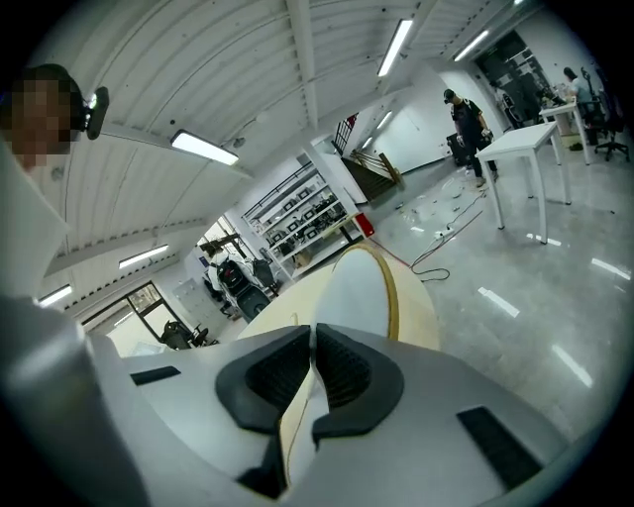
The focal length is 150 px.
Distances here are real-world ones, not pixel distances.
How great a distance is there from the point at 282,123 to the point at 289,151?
82.5cm

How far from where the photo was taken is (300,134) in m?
3.154

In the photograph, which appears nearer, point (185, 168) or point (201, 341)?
point (185, 168)

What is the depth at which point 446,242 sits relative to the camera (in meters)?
1.488

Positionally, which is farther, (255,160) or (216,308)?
(216,308)

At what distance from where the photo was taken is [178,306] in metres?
3.344

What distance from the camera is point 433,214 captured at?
215.6 cm

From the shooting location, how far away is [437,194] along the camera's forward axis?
2.609m

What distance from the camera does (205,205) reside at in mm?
3335

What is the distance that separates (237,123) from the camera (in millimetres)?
1795

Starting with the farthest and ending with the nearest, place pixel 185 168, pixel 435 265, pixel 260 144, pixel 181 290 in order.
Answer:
1. pixel 181 290
2. pixel 260 144
3. pixel 185 168
4. pixel 435 265

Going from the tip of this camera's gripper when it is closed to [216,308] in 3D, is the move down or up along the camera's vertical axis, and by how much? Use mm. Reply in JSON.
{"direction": "down", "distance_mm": 1932}

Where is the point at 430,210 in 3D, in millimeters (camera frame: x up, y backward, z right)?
(732, -2324, 2162)

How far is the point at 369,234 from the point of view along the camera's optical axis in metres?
3.244

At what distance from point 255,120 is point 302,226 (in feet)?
7.357

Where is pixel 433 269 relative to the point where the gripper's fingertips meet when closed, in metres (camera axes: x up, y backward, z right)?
(-0.159, -1.229, 1.274)

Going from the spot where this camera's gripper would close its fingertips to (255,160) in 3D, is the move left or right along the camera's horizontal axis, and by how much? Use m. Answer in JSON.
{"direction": "left", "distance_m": 1.417}

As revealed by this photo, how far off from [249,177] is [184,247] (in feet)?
11.190

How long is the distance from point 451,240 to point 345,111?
12.476ft

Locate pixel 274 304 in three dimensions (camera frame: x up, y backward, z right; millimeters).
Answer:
(-354, -921, -251)

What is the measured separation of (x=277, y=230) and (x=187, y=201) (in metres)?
2.189

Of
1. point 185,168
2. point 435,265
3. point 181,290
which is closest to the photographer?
point 435,265

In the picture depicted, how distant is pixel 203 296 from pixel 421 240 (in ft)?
19.290

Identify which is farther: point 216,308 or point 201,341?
point 216,308

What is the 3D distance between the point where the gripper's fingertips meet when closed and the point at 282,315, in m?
0.713

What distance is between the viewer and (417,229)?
217.8 centimetres

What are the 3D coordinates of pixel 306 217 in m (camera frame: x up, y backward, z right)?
(0.761, -3.451, -0.168)
